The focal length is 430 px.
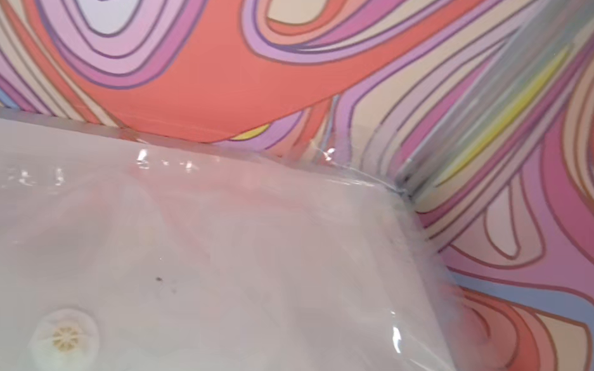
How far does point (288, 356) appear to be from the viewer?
0.407 metres

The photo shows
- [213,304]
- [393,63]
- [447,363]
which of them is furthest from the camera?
[393,63]

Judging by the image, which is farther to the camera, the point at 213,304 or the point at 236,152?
the point at 236,152

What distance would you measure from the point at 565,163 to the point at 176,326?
1.328 ft

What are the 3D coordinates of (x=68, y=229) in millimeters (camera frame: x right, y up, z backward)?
(-226, -40, -380)

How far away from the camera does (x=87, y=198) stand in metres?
0.413

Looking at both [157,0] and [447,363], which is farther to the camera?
[447,363]

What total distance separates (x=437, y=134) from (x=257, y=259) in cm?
31.2

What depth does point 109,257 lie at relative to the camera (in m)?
0.382

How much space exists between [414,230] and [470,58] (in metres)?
0.207

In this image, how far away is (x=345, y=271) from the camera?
513mm

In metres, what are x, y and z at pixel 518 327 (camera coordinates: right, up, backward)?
(0.221, -0.140, -0.496)

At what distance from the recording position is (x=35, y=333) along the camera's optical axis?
1.009 ft

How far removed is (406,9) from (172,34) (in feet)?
0.829

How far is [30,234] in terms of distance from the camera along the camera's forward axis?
358mm

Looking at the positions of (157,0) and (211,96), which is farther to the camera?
(211,96)

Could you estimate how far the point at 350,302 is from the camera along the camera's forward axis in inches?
19.19

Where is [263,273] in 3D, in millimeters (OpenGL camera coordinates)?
(-40, -89, -456)

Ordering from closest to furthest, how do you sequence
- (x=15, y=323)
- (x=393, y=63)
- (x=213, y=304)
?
1. (x=15, y=323)
2. (x=213, y=304)
3. (x=393, y=63)

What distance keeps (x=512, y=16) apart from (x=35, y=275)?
1.811 feet

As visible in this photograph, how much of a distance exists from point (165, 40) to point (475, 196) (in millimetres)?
405

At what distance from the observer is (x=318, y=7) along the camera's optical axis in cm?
48.3

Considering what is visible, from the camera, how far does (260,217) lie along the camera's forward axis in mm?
506
